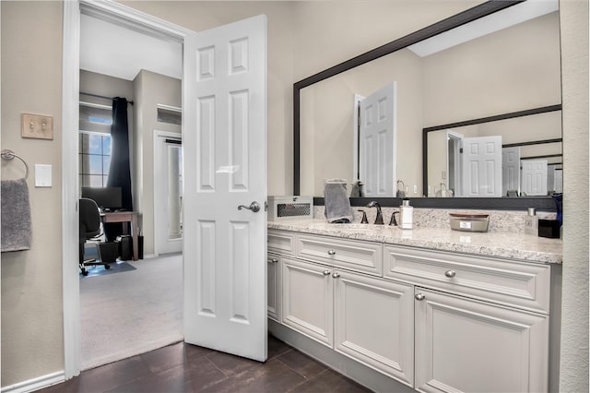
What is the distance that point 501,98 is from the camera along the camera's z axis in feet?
5.33

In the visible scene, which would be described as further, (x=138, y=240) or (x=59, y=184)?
(x=138, y=240)

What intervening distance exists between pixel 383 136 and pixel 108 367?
7.88ft

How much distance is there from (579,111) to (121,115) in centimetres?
601

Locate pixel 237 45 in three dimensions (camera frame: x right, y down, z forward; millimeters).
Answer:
(-387, -1012, 1939)

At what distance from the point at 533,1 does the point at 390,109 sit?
0.90 m

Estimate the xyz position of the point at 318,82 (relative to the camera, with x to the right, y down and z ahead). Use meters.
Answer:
(0.21, -1.04, 2.63)

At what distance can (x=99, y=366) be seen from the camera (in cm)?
181

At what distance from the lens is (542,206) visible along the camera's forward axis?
1470mm

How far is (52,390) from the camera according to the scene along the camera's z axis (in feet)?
5.25

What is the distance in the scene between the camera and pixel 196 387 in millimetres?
1618

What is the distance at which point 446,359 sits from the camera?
4.14 feet

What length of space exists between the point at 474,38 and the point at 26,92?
8.46 feet

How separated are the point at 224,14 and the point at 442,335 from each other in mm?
2705

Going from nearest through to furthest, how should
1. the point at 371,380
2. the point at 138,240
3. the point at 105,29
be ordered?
the point at 371,380, the point at 105,29, the point at 138,240

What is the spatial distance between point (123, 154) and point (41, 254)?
13.2ft

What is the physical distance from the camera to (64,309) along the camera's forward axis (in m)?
1.69

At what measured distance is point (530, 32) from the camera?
4.98 feet

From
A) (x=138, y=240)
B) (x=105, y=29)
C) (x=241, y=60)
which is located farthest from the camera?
(x=138, y=240)

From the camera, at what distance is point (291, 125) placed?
283 centimetres

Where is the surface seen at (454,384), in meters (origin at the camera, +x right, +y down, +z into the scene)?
(0.68, 0.81, 1.24)

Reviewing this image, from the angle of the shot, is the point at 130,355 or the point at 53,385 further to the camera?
the point at 130,355

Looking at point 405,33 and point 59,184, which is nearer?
point 59,184
